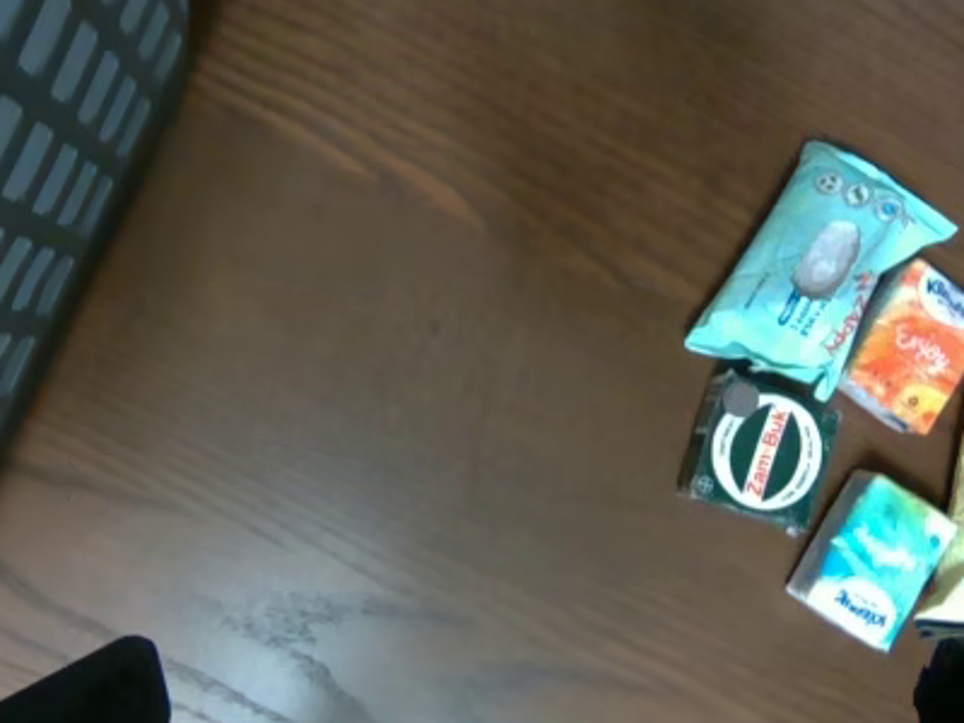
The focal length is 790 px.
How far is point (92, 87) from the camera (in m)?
0.27
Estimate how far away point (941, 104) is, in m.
0.42
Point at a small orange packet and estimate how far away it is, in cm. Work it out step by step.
Position in the image: (929, 324)
Opposite edges: (880, 415), (947, 281)
Apparent size = √((947 − 880)² + (415 − 281)²) = 150 px
Actual size ≈ 7.5 cm
Distance from the camera = focal length × actual size ÷ apparent size = 790 × 7.5 ÷ 150 = 39.5 cm
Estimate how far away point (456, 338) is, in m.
0.39
